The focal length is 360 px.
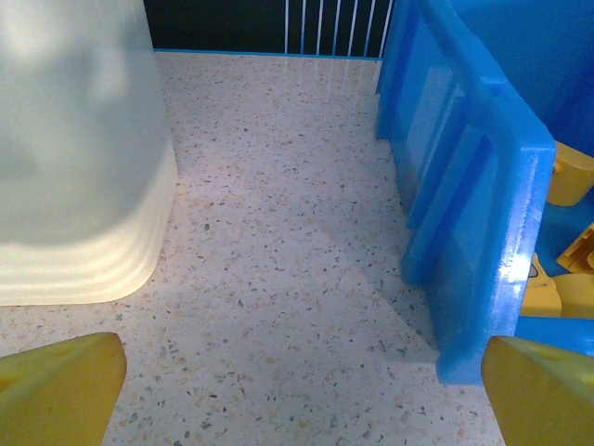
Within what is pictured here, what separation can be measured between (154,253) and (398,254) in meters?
0.14

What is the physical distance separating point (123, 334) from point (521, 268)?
16.9cm

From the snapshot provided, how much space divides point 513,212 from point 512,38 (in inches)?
8.03

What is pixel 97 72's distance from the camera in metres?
0.12

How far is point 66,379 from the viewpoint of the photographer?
0.07m

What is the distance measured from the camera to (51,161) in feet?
0.40

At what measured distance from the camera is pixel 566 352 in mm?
78

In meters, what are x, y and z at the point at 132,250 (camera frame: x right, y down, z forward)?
(-0.079, 0.013, 0.174)

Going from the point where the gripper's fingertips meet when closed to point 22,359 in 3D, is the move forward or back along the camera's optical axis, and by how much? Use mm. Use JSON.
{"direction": "back", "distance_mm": 18}

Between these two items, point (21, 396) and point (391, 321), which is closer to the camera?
point (21, 396)

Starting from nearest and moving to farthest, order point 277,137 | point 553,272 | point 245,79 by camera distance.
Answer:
point 553,272, point 277,137, point 245,79

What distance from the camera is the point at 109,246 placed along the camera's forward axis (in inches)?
6.30

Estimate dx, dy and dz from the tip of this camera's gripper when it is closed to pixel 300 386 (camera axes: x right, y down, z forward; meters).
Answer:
(0.000, 0.039, 0.068)

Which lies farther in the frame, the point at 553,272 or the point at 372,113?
the point at 372,113

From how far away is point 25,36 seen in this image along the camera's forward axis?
0.10 meters

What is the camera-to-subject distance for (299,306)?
0.19 metres

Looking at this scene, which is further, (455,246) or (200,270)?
(200,270)

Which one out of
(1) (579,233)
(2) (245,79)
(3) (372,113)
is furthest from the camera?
(2) (245,79)

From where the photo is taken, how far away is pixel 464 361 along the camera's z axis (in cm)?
12.8

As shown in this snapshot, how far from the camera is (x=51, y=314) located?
0.585 ft

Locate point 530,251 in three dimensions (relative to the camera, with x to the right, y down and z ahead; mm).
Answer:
(70, 9, 107)

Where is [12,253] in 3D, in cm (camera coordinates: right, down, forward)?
(-11.8, 1.3, 14.8)

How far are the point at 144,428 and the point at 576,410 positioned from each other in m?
0.15

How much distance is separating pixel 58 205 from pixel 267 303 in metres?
0.10

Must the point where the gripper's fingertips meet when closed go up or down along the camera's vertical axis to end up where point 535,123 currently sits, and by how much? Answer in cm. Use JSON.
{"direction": "up", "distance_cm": 6.4}

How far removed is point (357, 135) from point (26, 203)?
0.756ft

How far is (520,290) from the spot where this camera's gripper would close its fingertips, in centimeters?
7.1
